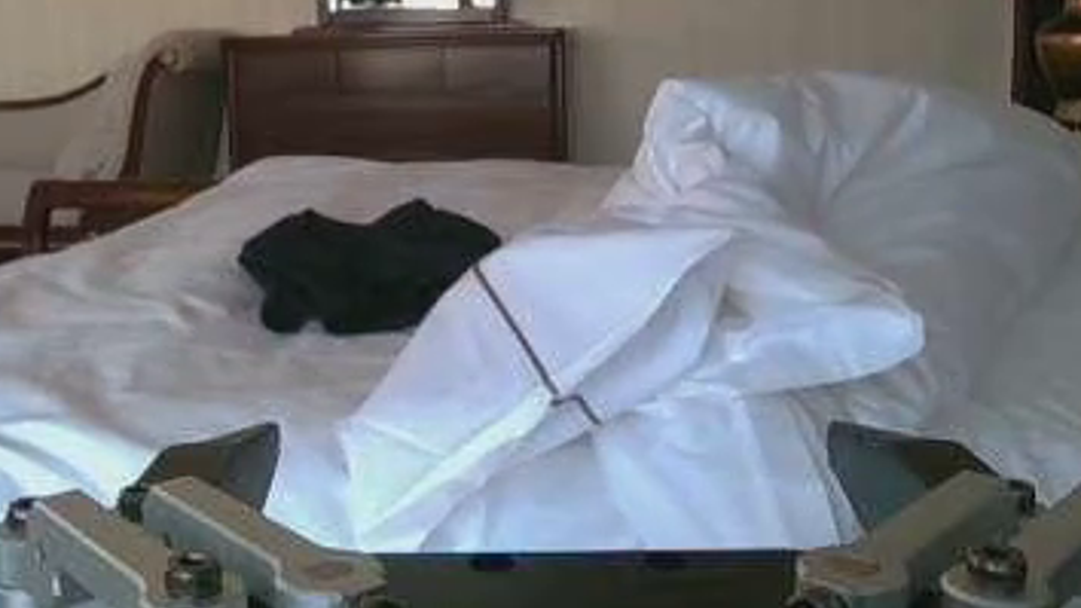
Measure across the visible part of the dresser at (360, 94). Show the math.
Real span ≈ 110.1 cm
Edge pixels: (231, 97), (567, 91)
Apparent span = √((567 − 231)² + (97 − 91)²) = 336 px
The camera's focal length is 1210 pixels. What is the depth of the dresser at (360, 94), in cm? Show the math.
Depth = focal length × real span / apparent span = 1210 × 110.1 / 336 = 396.5 cm
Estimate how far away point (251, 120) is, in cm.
397.0
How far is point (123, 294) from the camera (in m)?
1.268
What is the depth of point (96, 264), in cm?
147.7
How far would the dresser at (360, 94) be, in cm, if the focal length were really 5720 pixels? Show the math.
Depth = focal length × real span / apparent span = 5720 × 110.1 / 336 = 1874.3 cm
